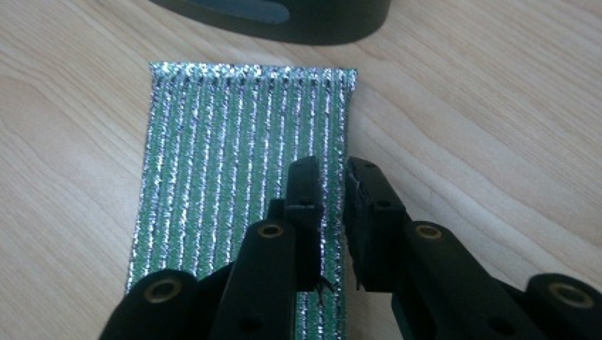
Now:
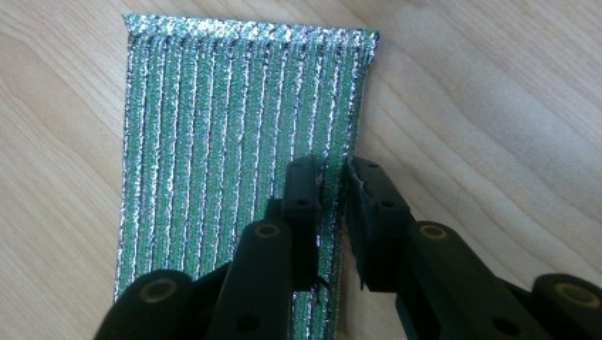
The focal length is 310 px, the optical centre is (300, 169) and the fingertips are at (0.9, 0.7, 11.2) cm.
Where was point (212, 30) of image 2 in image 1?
[224, 71]
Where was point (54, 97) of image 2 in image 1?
[56, 131]
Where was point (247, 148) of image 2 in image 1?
[256, 160]
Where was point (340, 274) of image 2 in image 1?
[342, 276]
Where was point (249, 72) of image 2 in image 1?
[256, 100]
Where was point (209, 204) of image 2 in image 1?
[221, 212]
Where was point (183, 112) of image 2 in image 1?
[200, 133]
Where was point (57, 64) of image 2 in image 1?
[64, 103]
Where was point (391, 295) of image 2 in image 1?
[386, 295]
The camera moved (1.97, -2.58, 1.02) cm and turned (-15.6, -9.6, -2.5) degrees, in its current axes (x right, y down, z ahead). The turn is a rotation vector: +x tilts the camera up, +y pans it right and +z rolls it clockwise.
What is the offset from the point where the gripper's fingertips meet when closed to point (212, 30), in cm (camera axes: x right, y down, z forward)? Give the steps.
Same point in image 1: (224, 71)
Lens distortion: small
With the camera's turn undone = (224, 71) rotated by (15.6, 9.6, 2.5) degrees = (278, -32)
Disparity in x = 278 - 212 = 66 px
Pixels from centre = 278 - 300 = -22 px
Depth = (focal length · move right - pixels from centre · move ahead) / disparity = (310 · 1.97 - (-22) · 1.02) / 66 = (610.7 - (-22.44)) / 66 = 633.14 / 66 = 9.6 cm
Right of the camera = (x - centre x) · depth / focal length = (212 - 300) · 9.6 / 310 = -2.7 cm
Down from the camera = (y - centre y) · depth / focal length = (30 - 169) · 9.6 / 310 = -4.3 cm
Offset = (right, down, depth) - fingertips = (-2.7, -4.3, 9.6) - (0.9, 0.7, 11.2) = (-3.6, -5.0, -1.6) cm
Is that point where the fingertips would close? no
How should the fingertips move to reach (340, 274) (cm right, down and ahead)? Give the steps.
Same point in image 1: (342, 276)
Lens distortion: small
With the camera's turn undone = (342, 276) rotated by (15.6, 9.6, 2.5) degrees = (390, 192)
Disparity in y = 192 - 274 = -82 px
Pixels from centre = 192 - 169 = 23 px
Depth = (focal length · move down - pixels from centre · move ahead) / disparity = (310 · (-2.58) - 23 · 1.02) / (-82) = (-799.8 - 23.46) / (-82) = -823.26 / (-82) = 10.0 cm
Right of the camera = (x - centre x) · depth / focal length = (340 - 300) · 10.0 / 310 = 1.3 cm
Down from the camera = (y - centre y) · depth / focal length = (274 - 169) · 10.0 / 310 = 3.4 cm
Offset = (right, down, depth) - fingertips = (1.3, 3.4, 10.0) - (0.9, 0.7, 11.2) = (0.4, 2.7, -1.2) cm
Is that point where the fingertips would close? no
